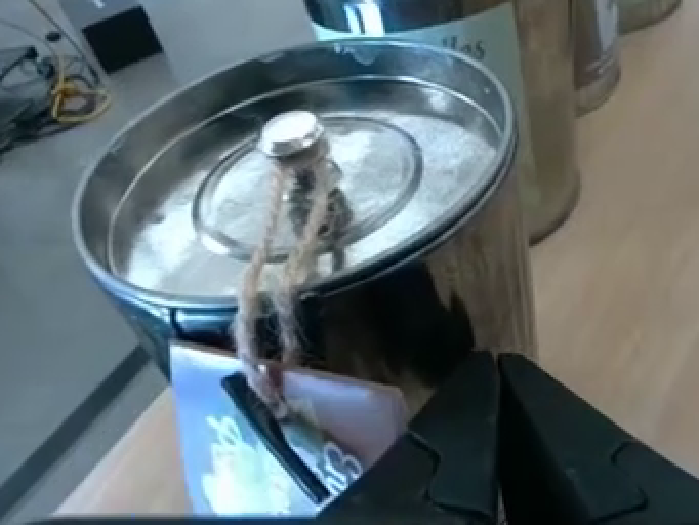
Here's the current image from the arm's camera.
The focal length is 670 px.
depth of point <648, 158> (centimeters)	23
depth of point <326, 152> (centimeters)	12
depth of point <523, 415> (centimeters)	8
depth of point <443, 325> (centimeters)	11
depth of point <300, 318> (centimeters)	10
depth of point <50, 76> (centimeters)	294
